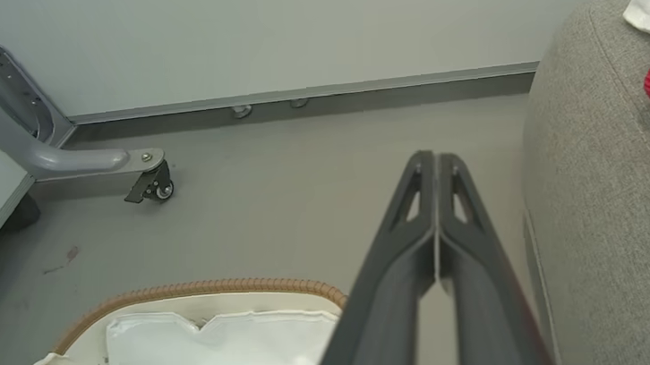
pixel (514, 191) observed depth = 591 mm
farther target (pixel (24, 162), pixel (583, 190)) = pixel (24, 162)
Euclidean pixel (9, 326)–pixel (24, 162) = 232 mm
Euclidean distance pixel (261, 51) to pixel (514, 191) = 443 mm
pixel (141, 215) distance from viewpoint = 773 mm
